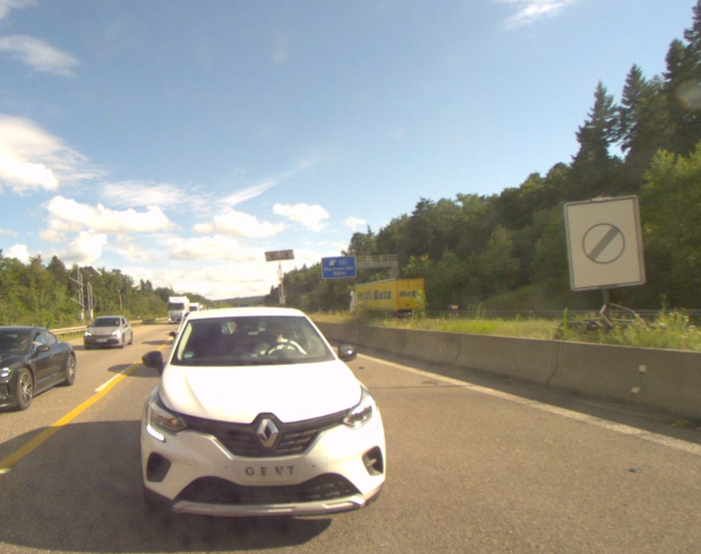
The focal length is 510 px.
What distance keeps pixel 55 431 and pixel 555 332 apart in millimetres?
10873

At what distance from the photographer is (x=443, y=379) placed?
39.8 feet

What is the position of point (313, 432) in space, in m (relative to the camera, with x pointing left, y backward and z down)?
(0.27, -3.39, 1.03)

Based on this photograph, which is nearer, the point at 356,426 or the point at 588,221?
the point at 356,426

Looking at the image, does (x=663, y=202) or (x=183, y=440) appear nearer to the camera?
(x=183, y=440)

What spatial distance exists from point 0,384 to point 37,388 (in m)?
1.39

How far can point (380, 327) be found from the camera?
66.7 feet

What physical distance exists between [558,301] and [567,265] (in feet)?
124

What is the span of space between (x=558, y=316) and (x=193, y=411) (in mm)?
45896

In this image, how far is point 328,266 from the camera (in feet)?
244

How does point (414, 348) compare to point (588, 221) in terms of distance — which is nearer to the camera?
point (588, 221)

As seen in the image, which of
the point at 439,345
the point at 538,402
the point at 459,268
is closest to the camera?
the point at 538,402

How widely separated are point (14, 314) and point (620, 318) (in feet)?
150

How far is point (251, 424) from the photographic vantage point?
3293 millimetres

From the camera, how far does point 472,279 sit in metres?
62.3

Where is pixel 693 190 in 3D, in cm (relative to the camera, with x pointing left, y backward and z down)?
(-1820, -3625, -463)

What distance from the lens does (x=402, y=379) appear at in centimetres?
1203

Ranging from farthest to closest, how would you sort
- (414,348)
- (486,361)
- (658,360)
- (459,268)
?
(459,268)
(414,348)
(486,361)
(658,360)

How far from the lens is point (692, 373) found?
802 centimetres

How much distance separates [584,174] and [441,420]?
3683 inches

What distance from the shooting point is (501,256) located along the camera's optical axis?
58122 mm

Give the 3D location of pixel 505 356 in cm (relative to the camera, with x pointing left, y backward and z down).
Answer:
(-298, -1194, 171)

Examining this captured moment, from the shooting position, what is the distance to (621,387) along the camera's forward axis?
29.4 feet
